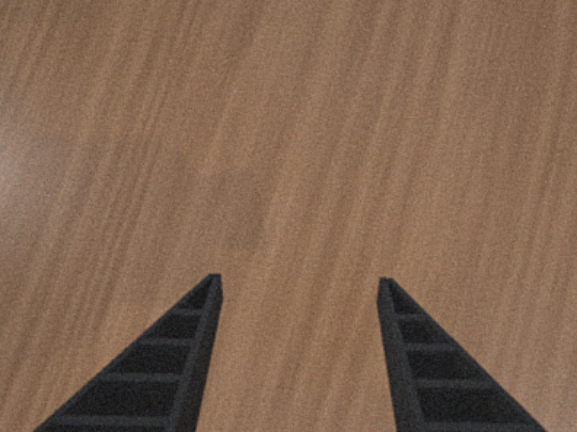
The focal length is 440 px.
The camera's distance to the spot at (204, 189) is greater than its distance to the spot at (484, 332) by 0.026 m.
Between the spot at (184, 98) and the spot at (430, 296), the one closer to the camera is the spot at (430, 296).
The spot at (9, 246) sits 0.208 m from the camera.
